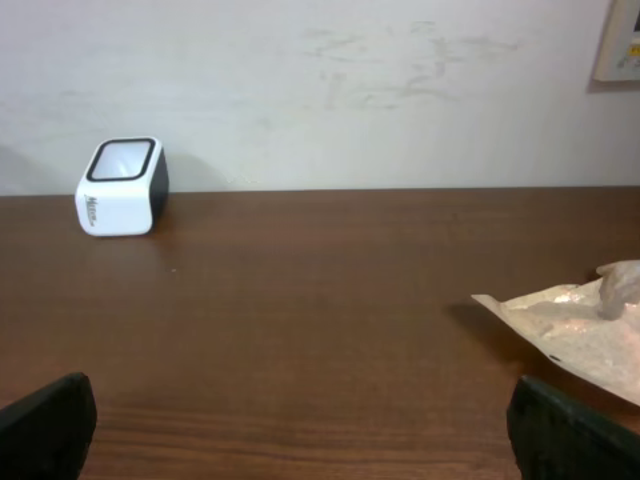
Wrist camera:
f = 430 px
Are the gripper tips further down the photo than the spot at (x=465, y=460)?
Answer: no
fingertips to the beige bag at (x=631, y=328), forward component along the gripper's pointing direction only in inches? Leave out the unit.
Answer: 6.9
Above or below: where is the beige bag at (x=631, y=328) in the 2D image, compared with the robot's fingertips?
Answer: above
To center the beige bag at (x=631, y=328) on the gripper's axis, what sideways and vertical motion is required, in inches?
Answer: right: 9.0, down: 4.3
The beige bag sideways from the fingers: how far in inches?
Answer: right: 9.0
